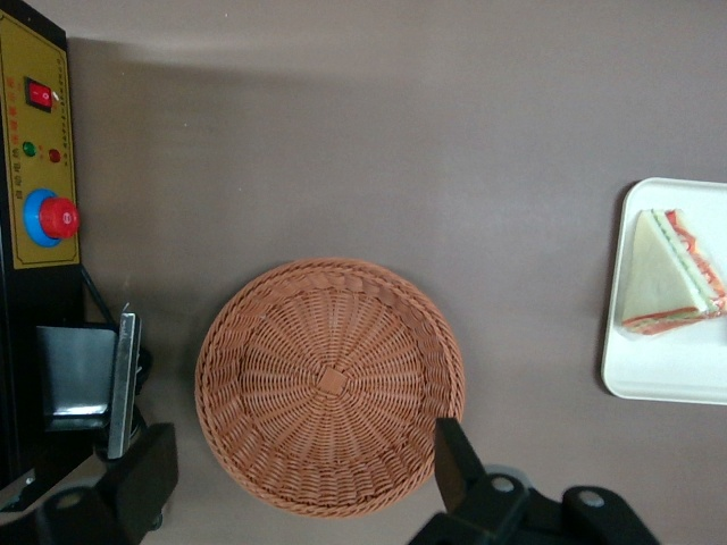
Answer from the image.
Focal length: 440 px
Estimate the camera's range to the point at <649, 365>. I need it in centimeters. About 54.1 cm from the camera.
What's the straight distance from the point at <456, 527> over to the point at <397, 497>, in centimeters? My estimate is 45.5 cm.
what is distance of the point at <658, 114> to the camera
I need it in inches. The depth is 20.3 in.
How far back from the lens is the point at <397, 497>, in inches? Its depth is about 19.4 in.
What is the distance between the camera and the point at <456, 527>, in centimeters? That's 8.5 cm.
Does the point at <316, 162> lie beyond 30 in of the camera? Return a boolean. False
